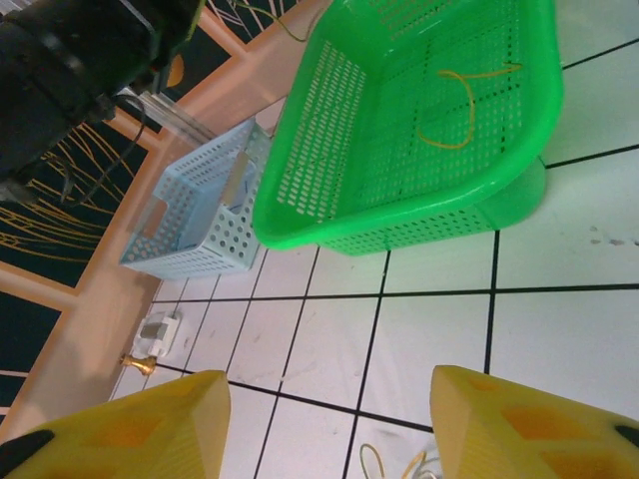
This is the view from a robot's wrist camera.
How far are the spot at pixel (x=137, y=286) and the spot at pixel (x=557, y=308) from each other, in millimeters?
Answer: 725 millimeters.
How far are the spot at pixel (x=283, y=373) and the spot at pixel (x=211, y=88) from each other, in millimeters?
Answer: 592 millimeters.
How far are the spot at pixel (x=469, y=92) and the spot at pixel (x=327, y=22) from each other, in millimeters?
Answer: 217 millimeters.
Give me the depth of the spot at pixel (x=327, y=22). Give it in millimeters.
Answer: 488 millimeters.
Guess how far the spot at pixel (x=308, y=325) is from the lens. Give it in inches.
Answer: 16 inches.
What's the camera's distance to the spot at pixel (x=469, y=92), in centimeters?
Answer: 38 centimeters.
